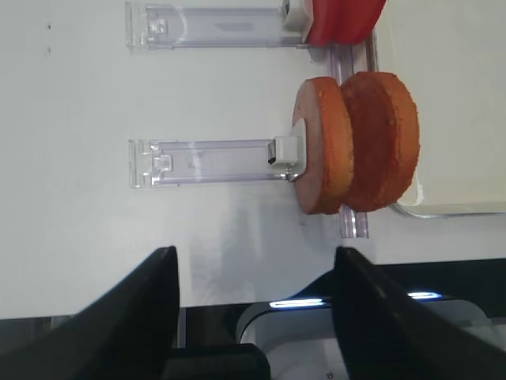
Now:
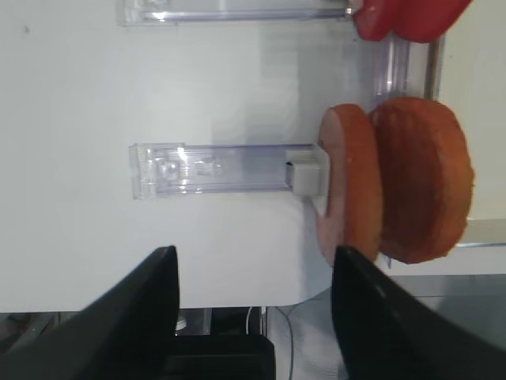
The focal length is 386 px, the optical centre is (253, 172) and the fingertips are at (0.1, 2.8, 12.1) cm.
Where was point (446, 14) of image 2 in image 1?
[371, 11]
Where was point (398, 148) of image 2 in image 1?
[360, 111]
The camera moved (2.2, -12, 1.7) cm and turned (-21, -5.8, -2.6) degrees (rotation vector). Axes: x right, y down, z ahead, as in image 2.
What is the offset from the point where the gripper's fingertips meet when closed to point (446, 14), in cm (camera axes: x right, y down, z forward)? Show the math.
Match in image 1: (371, 11)
Lens distortion: small
With the camera's turn undone = (371, 11) rotated by (21, 5.8, 2.6) degrees = (470, -201)
Parallax in y = -201 - 14 = -215 px
Pixels from centre = -201 - 172 = -373 px
Depth = (focal length * move down - pixels from centre * move ahead) / parallax = (386 * (-12) - (-373) * 1.7) / (-215) = (-4632 - (-634.1)) / (-215) = -3997.9 / (-215) = 18.6 cm
Right of the camera ~ 9.2 cm
Down from the camera ~ -7.5 cm
From the fingertips = (right, down, depth) - fingertips = (9.2, -7.5, 18.6) - (0.1, 2.8, 12.1) = (9.1, -10.3, 6.5) cm
Is that point where the fingertips would close? no
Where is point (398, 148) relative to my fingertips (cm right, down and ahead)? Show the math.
Match in image 1: (360, 111)
Lens distortion: small
With the camera's turn undone = (360, 111) rotated by (21, 5.8, 2.6) degrees = (429, -49)
Parallax in y = -49 - 148 = -197 px
Pixels from centre = -49 - 172 = -221 px
Depth = (focal length * move down - pixels from centre * move ahead) / parallax = (386 * (-12) - (-221) * 1.7) / (-197) = (-4632 - (-375.7)) / (-197) = -4256.3 / (-197) = 21.6 cm
Right of the camera = (x - centre x) * depth / focal length = (398 - 253) * 21.6 / 386 = 8.1 cm
Down from the camera = (y - centre y) * depth / focal length = (148 - 172) * 21.6 / 386 = -1.3 cm
From the fingertips = (right, down, depth) - fingertips = (8.1, -1.3, 21.6) - (0.1, 2.8, 12.1) = (8.0, -4.1, 9.5) cm
Is that point where the fingertips would close? no
